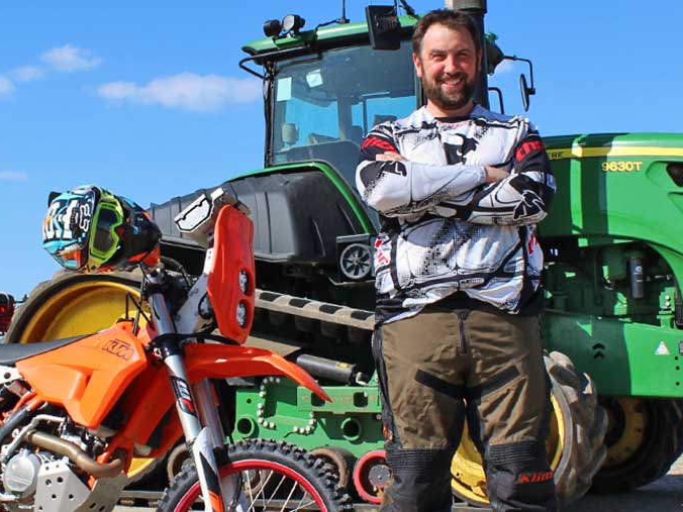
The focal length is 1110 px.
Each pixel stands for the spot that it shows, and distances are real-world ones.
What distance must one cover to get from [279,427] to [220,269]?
247 centimetres

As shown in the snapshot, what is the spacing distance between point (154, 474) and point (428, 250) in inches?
147

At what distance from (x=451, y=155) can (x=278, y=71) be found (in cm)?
424

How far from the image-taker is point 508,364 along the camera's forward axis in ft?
9.43

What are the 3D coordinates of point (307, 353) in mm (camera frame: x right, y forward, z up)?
(-194, 6368, -562)

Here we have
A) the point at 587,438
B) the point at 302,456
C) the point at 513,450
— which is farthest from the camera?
the point at 587,438

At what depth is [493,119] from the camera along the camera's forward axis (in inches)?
122

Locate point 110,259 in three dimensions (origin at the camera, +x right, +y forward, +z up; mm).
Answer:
(-799, 3822, -10)

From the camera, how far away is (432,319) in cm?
292

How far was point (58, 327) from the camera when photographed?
671 centimetres

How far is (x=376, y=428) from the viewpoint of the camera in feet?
19.3

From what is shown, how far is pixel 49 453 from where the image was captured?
13.1 ft

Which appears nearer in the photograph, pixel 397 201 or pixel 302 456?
pixel 397 201

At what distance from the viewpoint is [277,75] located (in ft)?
23.4

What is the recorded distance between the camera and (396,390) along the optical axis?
2.95 m

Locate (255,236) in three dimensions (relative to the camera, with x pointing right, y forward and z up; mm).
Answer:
(-491, 6308, 109)

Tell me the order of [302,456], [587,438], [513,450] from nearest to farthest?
[513,450], [302,456], [587,438]

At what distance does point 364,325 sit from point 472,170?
2.94m

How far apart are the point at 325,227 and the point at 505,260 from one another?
3426 mm

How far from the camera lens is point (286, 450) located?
12.5 ft

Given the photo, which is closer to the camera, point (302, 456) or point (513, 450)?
point (513, 450)

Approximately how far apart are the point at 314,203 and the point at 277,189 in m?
0.23
